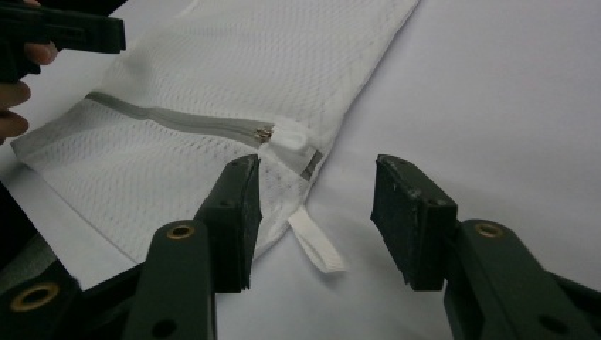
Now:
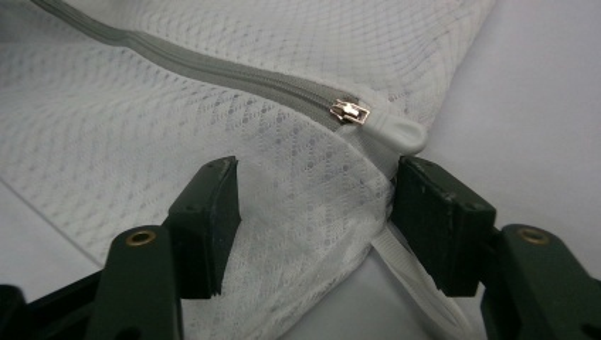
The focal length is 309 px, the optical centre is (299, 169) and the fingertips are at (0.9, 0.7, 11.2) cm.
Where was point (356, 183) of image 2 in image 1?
[275, 180]
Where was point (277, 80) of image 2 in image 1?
[226, 123]
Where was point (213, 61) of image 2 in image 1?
[195, 118]
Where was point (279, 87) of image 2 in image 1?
[228, 127]
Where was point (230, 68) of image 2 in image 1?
[203, 121]
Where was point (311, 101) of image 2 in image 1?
[243, 133]
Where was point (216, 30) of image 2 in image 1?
[199, 96]
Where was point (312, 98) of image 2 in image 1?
[243, 130]
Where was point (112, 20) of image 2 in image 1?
[142, 103]
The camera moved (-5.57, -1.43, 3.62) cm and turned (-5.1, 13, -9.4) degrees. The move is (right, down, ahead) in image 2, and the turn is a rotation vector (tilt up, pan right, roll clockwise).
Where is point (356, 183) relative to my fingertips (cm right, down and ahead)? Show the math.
Match in image 1: (275, 180)
Lens distortion: small
Without the rotation = (275, 180) rotated by (5.1, -13, 9.4) degrees = (203, 142)
Parallax in x = 203 - 356 = -153 px
Pixels from centre = 203 - 299 = -96 px
Depth = (focal length * move right - pixels from centre * move ahead) / parallax = (309 * (-5.57) - (-96) * 3.62) / (-153) = (-1721.13 - (-347.52)) / (-153) = -1373.61 / (-153) = 9.0 cm
Right of the camera = (x - centre x) * depth / focal length = (356 - 299) * 9.0 / 309 = 1.7 cm
Down from the camera = (y - centre y) * depth / focal length = (183 - 169) * 9.0 / 309 = 0.4 cm
Offset = (right, down, depth) - fingertips = (1.7, 0.4, 9.0) - (0.9, 0.7, 11.2) = (0.8, -0.3, -2.2) cm
Between the fingers? yes
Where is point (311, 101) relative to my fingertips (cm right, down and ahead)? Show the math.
Match in image 1: (243, 133)
Lens distortion: small
Without the rotation = (243, 133) rotated by (5.1, -13, 9.4) degrees = (175, 86)
Parallax in x = 175 - 311 = -136 px
Pixels from centre = 175 - 299 = -124 px
Depth = (focal length * move right - pixels from centre * move ahead) / parallax = (309 * (-5.57) - (-124) * 3.62) / (-136) = (-1721.13 - (-448.88)) / (-136) = -1272.25 / (-136) = 9.4 cm
Right of the camera = (x - centre x) * depth / focal length = (311 - 299) * 9.4 / 309 = 0.4 cm
Down from the camera = (y - centre y) * depth / focal length = (101 - 169) * 9.4 / 309 = -2.1 cm
Offset = (right, down, depth) - fingertips = (0.4, -2.1, 9.4) - (0.9, 0.7, 11.2) = (-0.5, -2.8, -1.8) cm
Between the fingers? no
